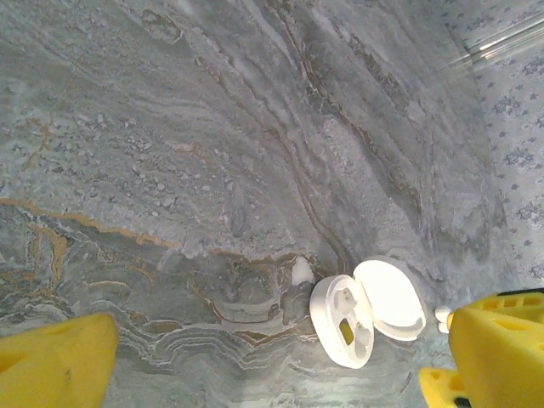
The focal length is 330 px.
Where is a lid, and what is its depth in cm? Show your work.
Position in the image: (378, 297)
Opposite edges: (317, 334), (415, 290)
Apparent size = √((415 − 317)² + (334 − 290)²) = 107 px
Real size ≈ 6.8 cm
Distance from the camera = focal length × real size / apparent size = 330 × 6.8 / 107 = 21.0 cm
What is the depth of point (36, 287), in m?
0.116
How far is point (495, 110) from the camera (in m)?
0.719
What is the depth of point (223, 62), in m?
0.199
